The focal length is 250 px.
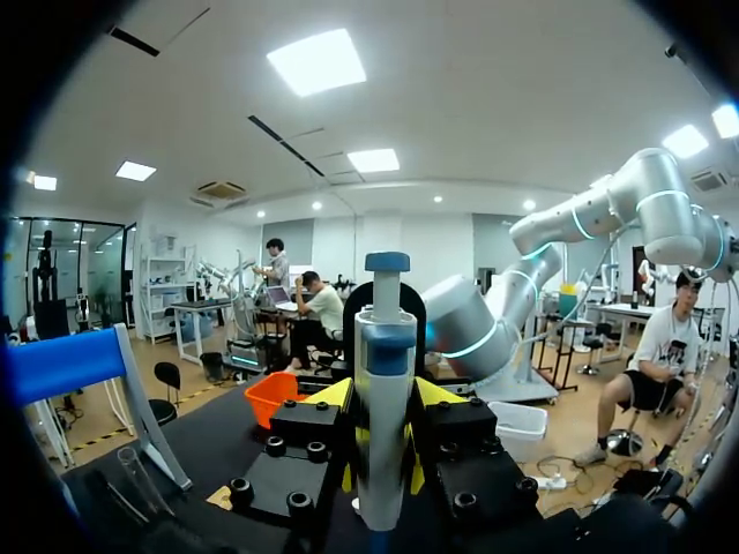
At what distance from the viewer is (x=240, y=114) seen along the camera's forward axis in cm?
157.2

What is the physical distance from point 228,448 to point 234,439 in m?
0.035

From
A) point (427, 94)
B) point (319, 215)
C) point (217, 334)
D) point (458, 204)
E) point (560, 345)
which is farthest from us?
point (319, 215)

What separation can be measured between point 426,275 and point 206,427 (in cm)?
504.6

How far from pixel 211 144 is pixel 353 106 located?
168.3 cm

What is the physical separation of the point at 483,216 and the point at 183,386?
19.653 feet

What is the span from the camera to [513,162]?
8.459 ft

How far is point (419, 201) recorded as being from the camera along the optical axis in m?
4.478

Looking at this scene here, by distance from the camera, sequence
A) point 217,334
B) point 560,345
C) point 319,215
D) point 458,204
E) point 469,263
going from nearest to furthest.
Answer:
1. point 560,345
2. point 217,334
3. point 458,204
4. point 469,263
5. point 319,215

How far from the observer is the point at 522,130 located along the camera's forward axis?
1.842 m

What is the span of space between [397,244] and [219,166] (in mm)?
3801

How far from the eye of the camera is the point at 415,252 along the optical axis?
5220 millimetres

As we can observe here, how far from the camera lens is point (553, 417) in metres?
1.432

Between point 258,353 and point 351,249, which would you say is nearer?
point 258,353

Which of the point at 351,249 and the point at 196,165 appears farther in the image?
the point at 351,249

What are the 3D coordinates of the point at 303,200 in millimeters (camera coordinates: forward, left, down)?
(4224, 1457, -1649)

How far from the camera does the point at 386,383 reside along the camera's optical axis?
9.1 centimetres

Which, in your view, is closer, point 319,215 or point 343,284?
point 343,284

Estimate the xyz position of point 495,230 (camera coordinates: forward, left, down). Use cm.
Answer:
(494.5, -256.3, -129.4)

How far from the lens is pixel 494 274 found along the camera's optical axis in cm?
496.2

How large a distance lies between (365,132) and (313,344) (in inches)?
90.95

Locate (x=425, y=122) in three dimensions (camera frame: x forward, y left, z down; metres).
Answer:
(2.013, -0.443, -1.650)

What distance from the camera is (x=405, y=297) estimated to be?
7.65 inches
